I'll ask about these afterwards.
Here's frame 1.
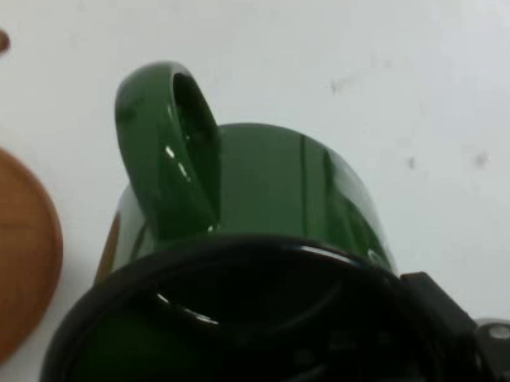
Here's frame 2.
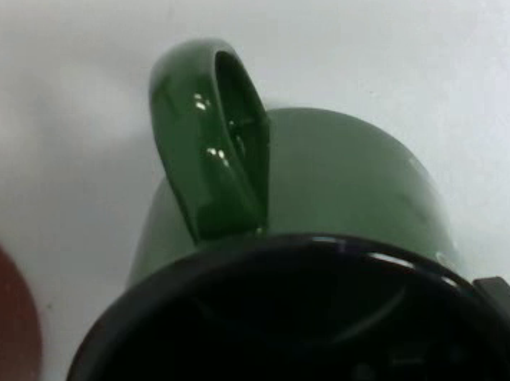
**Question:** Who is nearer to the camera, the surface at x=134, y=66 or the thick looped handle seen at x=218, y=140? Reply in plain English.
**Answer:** Comparing the surface at x=134, y=66 with the thick looped handle seen at x=218, y=140, the nearer to the camera is the thick looped handle seen at x=218, y=140.

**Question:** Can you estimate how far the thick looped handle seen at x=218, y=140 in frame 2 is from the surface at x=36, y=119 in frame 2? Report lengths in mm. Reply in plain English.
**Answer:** The straight-line distance between the surface at x=36, y=119 in frame 2 and the thick looped handle seen at x=218, y=140 in frame 2 is 105 millimetres.

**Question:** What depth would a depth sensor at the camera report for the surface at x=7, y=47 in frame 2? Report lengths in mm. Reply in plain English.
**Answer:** In camera coordinates, the surface at x=7, y=47 in frame 2 has a depth of 232 millimetres.

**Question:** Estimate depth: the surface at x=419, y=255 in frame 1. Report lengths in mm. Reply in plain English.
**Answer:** The surface at x=419, y=255 in frame 1 lies at roughly 404 millimetres from the camera.

